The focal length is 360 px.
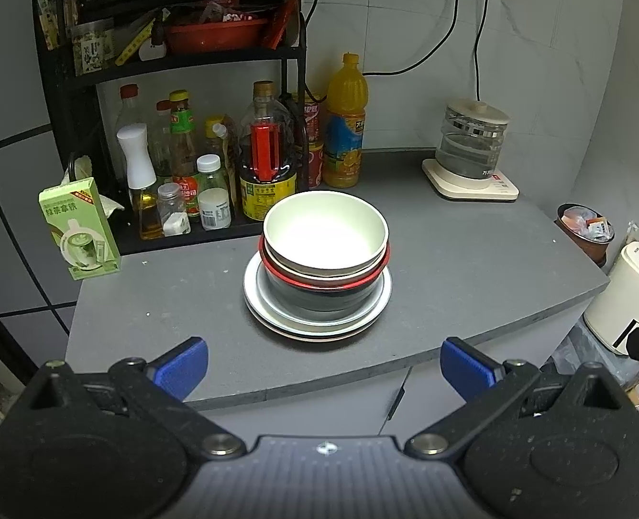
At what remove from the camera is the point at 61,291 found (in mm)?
828

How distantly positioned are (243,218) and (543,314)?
553 millimetres

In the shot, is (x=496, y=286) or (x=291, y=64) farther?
(x=291, y=64)

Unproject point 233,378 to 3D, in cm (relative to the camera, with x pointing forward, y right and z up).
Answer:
(40.8, -10.4, -14.4)

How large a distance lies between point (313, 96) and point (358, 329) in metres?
0.428

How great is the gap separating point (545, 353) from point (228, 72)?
35.74 inches

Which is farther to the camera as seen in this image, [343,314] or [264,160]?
[264,160]

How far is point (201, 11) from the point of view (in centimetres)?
43.2

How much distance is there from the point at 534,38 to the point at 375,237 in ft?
2.611

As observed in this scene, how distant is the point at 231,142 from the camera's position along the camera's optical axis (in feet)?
1.892

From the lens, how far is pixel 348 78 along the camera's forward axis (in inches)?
23.85

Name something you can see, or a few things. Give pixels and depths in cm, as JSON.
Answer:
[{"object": "orange juice bottle", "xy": [344, 123], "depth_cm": 65.0}, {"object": "cream bowl", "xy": [325, 233], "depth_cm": 46.4}, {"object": "green carton", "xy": [79, 229], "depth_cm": 46.1}, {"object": "grey counter", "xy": [472, 281], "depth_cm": 55.2}, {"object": "black rack", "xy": [173, 61], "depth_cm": 42.5}, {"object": "red-rimmed black bowl", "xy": [324, 292], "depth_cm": 39.4}]

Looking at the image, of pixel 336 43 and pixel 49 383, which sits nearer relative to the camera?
pixel 49 383

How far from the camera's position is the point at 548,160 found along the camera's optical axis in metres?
0.993

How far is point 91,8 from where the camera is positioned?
0.401 meters

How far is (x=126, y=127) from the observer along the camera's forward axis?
1.559 ft

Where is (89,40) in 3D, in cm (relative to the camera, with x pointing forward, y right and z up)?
(38.0, -34.9, 32.9)

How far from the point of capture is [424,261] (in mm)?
584
